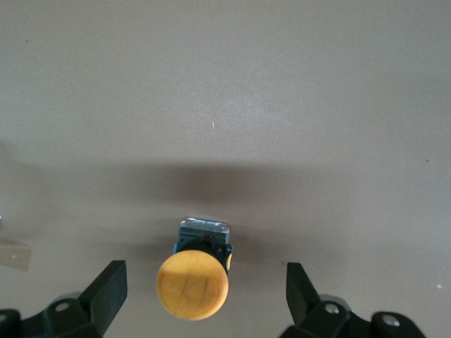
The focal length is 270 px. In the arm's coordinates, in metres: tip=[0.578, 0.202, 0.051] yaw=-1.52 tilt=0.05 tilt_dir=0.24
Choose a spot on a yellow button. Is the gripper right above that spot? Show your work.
Yellow button: at (192, 285)
Spot straight below the gripper: (209, 269)
Error right in the picture ≈ -0.007 m
Error up in the picture ≈ 0.000 m
Picture right, in the arm's axes = (cos(yaw), sin(yaw)) = (cos(-1.52), sin(-1.52)) = (0.051, -0.999)
Picture up, in the arm's axes = (-sin(yaw), cos(yaw)) = (0.999, 0.051)
Move = error right * picture right + error up * picture up = -0.007 * (0.051, -0.999) + 0.000 * (0.999, 0.051) = (0.000, 0.007) m
Goal = tip + move = (0.578, 0.202) + (0.000, 0.007) = (0.578, 0.209) m
Length of the move = sqrt(0.000^2 + 0.007^2) = 0.007 m
Lined up (within 0.02 m)? 0.007 < 0.02, so yes
